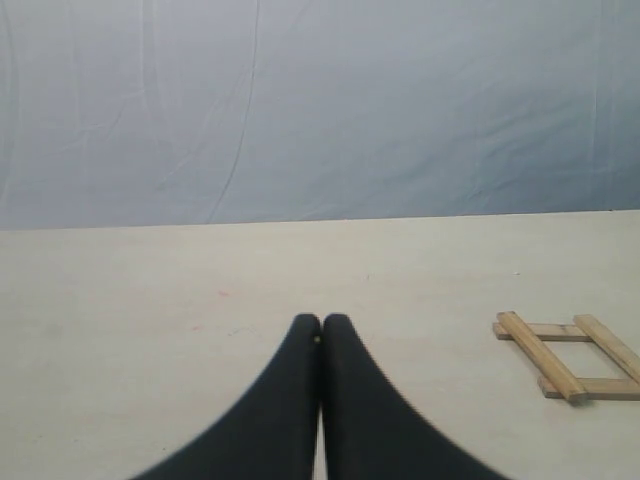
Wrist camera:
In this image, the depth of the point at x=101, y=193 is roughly 77cm.
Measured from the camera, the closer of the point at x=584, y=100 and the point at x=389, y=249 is the point at x=389, y=249.
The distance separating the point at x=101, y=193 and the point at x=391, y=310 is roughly 50cm.
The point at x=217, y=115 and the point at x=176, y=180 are 12cm apart.
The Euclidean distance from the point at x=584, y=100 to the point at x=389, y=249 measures 47cm.
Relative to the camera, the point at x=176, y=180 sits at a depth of 78cm.
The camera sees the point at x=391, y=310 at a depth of 51cm.
